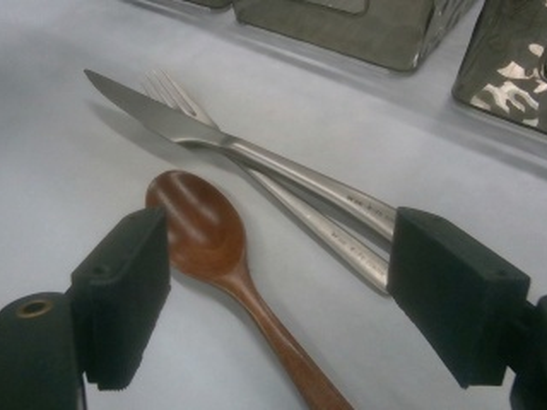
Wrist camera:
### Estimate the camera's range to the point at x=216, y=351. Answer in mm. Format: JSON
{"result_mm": 157}

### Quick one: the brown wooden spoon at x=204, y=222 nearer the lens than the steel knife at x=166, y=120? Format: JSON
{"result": true}

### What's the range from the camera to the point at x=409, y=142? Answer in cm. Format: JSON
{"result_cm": 20.9}

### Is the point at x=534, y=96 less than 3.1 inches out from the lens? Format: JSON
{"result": false}

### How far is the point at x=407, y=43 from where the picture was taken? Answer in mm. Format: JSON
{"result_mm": 222}

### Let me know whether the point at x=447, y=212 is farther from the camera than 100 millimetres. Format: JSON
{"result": true}

